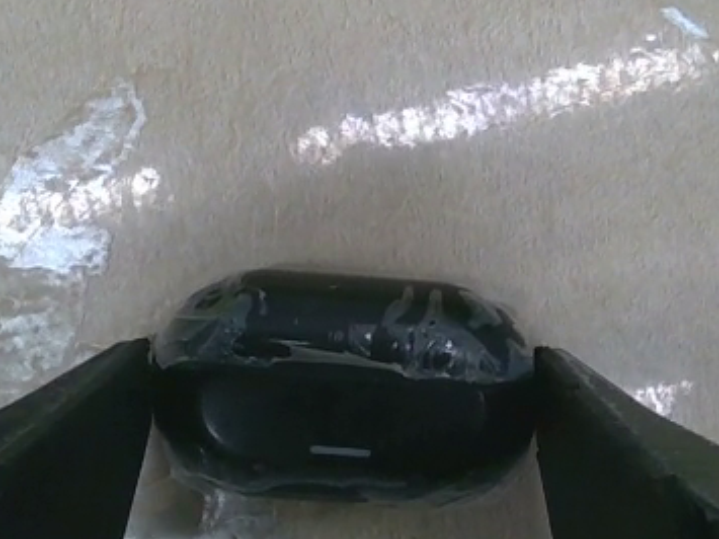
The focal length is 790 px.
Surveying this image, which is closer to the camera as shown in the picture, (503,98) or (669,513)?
(669,513)

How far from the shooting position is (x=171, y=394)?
0.433ft

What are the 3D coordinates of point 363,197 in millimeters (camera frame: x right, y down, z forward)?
(1, -14, 150)

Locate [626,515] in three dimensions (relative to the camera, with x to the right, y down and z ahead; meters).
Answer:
(0.031, 0.028, 0.092)

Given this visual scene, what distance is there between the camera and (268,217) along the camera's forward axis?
0.495 feet

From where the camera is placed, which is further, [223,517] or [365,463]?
[223,517]

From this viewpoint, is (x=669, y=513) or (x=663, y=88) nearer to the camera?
(x=669, y=513)

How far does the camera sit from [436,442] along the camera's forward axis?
0.129 m

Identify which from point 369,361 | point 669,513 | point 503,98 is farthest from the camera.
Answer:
point 503,98

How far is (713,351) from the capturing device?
0.496ft

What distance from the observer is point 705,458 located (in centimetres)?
9.0

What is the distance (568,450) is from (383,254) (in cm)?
5.1

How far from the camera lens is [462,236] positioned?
0.493 ft

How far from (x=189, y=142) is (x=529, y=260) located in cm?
6.8

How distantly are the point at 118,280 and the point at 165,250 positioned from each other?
1.1 cm

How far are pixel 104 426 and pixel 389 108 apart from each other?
7.5 centimetres

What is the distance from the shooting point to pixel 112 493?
0.126 m

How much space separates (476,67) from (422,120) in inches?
0.56

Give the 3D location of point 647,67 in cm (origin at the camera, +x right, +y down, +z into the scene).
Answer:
(5.5, -3.8, 14.6)

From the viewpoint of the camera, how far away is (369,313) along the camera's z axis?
13.0 centimetres

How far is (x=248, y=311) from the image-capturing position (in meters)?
0.130

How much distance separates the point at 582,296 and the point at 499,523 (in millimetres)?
47

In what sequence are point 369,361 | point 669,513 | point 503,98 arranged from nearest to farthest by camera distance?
1. point 669,513
2. point 369,361
3. point 503,98
